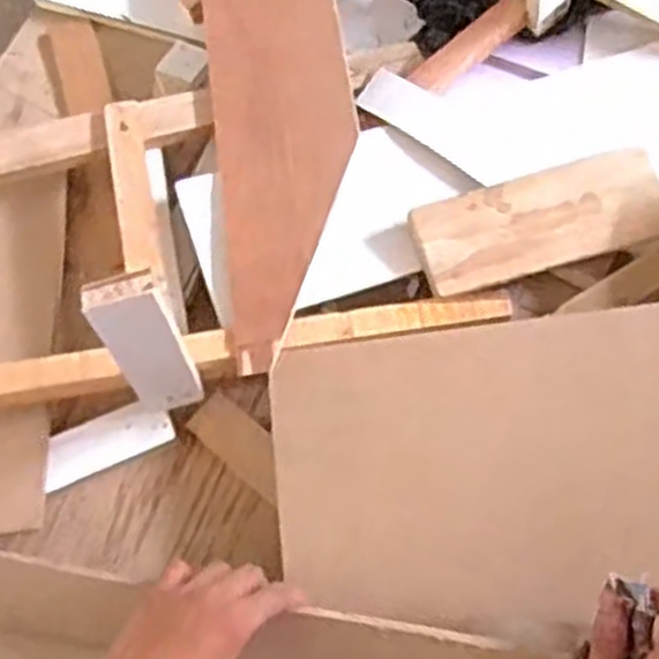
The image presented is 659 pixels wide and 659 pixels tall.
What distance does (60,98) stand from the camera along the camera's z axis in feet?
3.08

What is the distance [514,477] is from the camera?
2.326 feet

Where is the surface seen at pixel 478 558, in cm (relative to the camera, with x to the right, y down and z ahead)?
(11.0, 16.6, 69.0)

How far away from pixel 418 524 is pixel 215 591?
0.549 feet

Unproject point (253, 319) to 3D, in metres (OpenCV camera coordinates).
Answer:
(-0.061, -0.009, 0.740)

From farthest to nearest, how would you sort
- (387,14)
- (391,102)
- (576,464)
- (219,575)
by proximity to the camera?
(387,14)
(391,102)
(576,464)
(219,575)

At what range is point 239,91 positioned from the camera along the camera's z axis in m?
0.83

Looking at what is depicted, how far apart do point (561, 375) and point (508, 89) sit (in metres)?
0.30

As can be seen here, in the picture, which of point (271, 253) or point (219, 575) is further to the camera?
point (271, 253)

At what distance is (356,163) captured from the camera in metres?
0.80

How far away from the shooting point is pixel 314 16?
0.85 meters

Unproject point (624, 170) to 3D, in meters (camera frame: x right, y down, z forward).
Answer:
(0.258, -0.139, 0.777)

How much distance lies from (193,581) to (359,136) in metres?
0.40

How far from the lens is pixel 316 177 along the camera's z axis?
0.79 m

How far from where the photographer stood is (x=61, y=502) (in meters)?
0.75

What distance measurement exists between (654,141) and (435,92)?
21.2cm

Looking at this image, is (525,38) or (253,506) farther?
(525,38)

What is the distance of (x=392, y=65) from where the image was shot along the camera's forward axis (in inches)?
33.73

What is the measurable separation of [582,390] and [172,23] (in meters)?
0.57

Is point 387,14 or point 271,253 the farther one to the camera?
point 387,14

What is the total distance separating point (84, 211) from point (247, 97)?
0.617 ft

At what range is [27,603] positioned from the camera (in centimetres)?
69.6

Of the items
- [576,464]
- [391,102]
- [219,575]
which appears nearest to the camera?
[219,575]
